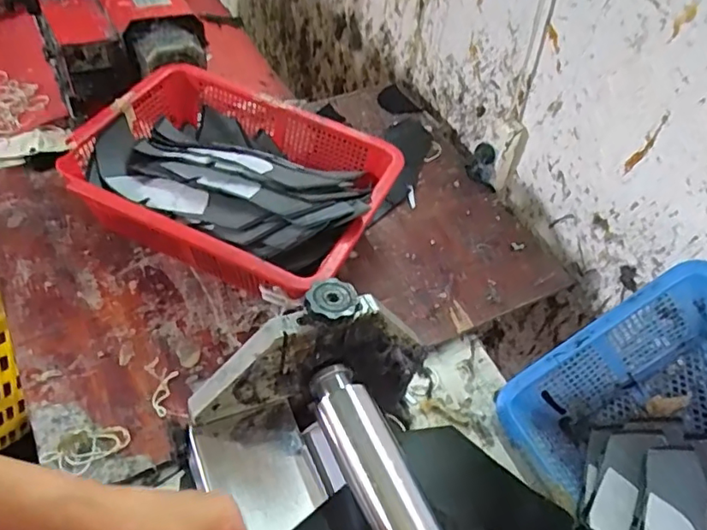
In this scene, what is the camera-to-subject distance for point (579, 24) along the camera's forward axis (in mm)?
747

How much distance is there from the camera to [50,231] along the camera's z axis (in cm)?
77.3

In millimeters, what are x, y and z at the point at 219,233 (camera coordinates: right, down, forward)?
(-161, -37, 671)

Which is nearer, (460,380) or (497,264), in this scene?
(460,380)

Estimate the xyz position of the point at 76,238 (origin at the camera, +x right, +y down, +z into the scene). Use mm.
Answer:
(-381, -36, 767)

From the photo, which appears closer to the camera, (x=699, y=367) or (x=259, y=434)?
(x=259, y=434)

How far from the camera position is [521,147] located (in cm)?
89.6

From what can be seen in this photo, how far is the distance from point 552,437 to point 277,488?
40.5 centimetres

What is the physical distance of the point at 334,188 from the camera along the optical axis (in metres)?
0.706

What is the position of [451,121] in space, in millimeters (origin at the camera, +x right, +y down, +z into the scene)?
(181, -265, 1049)

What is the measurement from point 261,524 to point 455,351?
0.403 metres

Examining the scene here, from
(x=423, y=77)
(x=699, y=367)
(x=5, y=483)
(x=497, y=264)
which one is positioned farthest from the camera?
(x=423, y=77)

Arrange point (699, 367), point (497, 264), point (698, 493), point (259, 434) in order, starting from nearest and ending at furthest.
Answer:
point (259, 434) < point (698, 493) < point (699, 367) < point (497, 264)

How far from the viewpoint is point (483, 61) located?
930mm

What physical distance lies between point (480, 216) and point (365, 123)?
0.875 feet

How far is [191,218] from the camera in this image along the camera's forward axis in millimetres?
680

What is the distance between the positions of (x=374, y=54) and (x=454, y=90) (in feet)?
0.945

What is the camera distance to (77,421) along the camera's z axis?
60.0cm

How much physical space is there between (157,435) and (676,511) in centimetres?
54.8

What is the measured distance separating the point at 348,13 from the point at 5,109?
0.725m

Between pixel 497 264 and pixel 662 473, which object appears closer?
pixel 662 473

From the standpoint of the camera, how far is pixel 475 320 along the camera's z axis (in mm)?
782

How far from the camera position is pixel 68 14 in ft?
2.725
